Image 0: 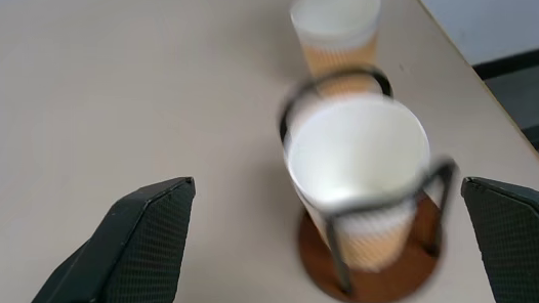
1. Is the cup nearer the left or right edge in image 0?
right
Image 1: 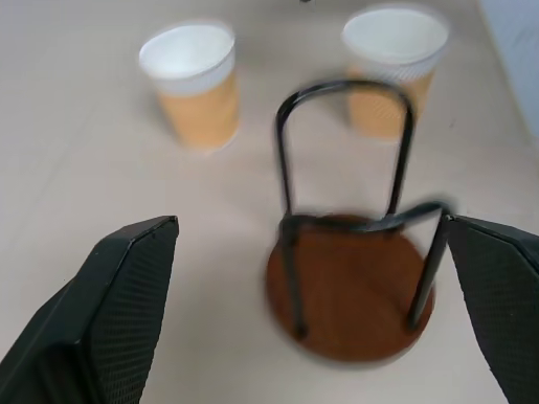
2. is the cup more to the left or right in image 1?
left
